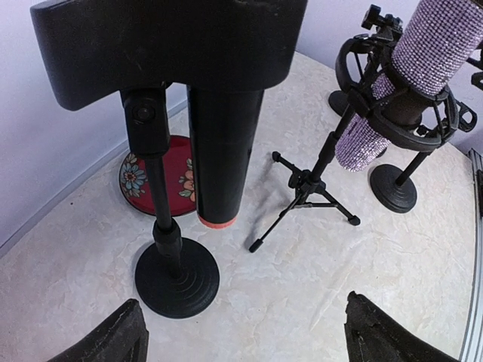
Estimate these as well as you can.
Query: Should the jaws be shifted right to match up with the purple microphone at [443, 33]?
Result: Yes.
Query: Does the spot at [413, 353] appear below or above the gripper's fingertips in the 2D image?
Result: In the 2D image, the spot at [413, 353] is below the gripper's fingertips.
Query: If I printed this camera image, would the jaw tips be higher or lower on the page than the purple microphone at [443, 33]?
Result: The jaw tips are lower in the camera image.
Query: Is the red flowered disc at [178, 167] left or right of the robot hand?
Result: That's left.
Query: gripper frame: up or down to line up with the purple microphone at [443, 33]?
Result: In the end effector's frame, pointing straight at the purple microphone at [443, 33] requires the gripper to move up.
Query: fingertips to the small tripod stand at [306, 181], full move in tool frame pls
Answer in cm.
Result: Shift 8.7 cm to the right, 7.0 cm down and 25.8 cm forward.
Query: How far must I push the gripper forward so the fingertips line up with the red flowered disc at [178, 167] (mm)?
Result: About 328 mm, forward only.
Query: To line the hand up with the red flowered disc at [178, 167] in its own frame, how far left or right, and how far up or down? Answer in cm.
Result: In the gripper's frame, pointing the fingers straight at the red flowered disc at [178, 167] calls for a shift of 10.3 cm to the left and 7.9 cm down.
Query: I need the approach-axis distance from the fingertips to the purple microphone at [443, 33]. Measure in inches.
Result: That'd be 2.2 in.
